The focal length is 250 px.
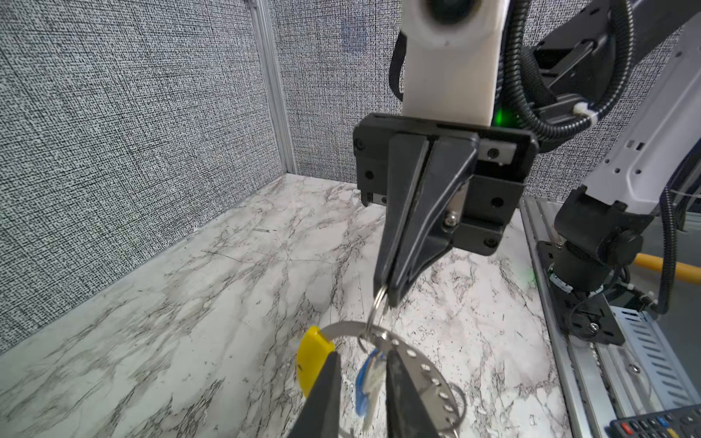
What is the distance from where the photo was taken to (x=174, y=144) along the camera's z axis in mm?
547

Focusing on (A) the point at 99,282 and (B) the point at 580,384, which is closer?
(B) the point at 580,384

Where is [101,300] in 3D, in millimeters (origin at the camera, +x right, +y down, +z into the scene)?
(-440, 118, 414)

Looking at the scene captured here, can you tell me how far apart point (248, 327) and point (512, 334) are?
0.380m

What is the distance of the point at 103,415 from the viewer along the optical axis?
10.98 inches

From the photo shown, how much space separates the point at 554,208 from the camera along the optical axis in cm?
60.4

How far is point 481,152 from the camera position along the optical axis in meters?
0.135

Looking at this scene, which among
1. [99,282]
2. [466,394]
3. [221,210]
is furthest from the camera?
[221,210]

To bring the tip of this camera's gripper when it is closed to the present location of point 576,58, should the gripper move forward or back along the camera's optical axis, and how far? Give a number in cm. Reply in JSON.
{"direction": "forward", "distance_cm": 9.5}

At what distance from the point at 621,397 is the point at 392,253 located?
0.373 metres

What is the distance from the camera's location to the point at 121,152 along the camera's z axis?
465 mm

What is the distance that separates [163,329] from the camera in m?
0.364

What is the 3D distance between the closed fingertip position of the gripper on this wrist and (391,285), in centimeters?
3.2

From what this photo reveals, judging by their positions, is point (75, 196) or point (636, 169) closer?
point (636, 169)

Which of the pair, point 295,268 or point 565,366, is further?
point 295,268

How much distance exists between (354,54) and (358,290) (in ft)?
1.878

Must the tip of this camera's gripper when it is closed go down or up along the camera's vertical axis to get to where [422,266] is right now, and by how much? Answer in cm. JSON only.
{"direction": "up", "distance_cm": 3.0}

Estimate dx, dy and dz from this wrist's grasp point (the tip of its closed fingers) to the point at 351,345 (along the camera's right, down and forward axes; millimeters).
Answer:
(-12, 103, 242)

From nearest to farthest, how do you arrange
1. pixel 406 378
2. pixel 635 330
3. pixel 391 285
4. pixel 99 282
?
pixel 406 378
pixel 391 285
pixel 635 330
pixel 99 282

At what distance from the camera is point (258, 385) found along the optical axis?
0.298 metres

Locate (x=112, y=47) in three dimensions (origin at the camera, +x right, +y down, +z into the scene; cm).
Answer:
(-43.6, -29.0, 43.0)

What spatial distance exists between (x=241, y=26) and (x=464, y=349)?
33.23 inches

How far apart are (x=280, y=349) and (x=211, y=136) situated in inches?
21.37

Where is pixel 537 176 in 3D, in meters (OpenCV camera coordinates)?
(0.453, -0.117, 0.631)

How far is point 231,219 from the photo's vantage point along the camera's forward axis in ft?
1.997

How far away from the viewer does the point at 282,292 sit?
1.361 feet

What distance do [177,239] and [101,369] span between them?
304 millimetres
